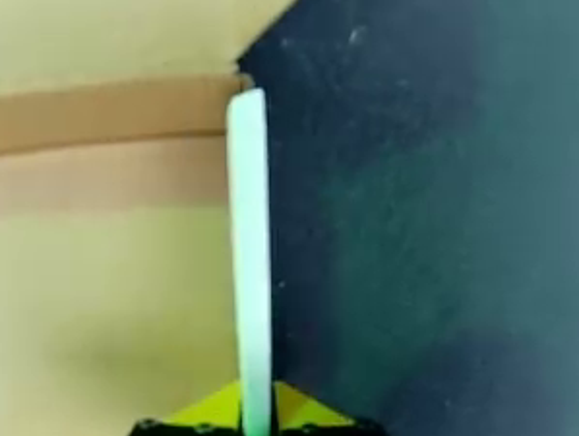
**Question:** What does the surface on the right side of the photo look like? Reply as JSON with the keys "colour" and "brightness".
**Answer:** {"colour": "blue-green to near black", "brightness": "dark"}

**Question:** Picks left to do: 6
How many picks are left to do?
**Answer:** There are 6 picks left to do.

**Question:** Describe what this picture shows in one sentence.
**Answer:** A blurry close-up shows a thin pale strip standing between the yellow tips of a gripper, with tan cardboard on the left and a dark surface on the right.

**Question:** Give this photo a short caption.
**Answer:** Pale strip at a gripper beside cardboard

**Question:** What depth does the camera see the spot at (537, 340) at? Answer in a sentence.
**Answer:** The distance from the camera to the spot at (537, 340) is 11.9 centimeters.

